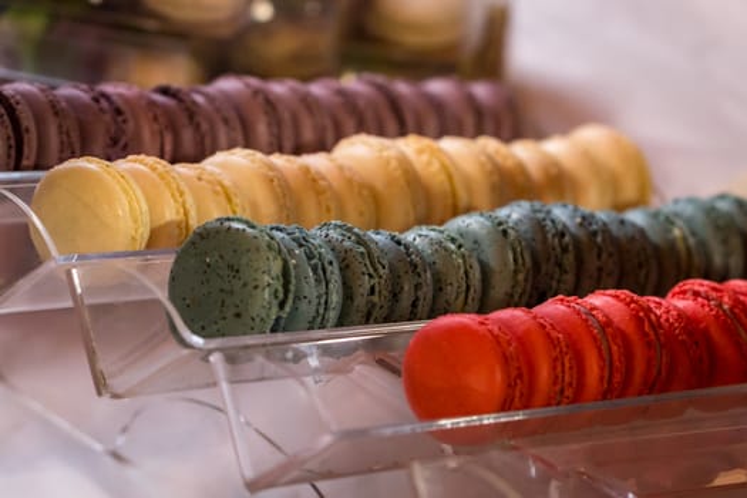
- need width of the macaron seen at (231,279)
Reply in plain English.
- In reality, the macaron seen at (231,279) is 1.7 inches wide.
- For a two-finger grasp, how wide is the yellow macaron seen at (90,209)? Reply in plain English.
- To fit around the yellow macaron seen at (90,209), the fingers should spread 1.7 inches.
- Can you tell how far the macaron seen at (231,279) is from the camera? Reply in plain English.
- In this image, the depth of the macaron seen at (231,279) is roughly 24.8 inches.
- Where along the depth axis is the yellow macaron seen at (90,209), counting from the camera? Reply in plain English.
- The z-distance from the camera to the yellow macaron seen at (90,209) is 26.3 inches.
